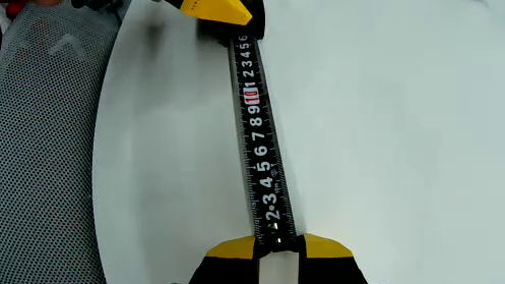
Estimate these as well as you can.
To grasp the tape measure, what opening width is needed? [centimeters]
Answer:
From the image, the width of the tape measure is estimated at 2.2 cm.
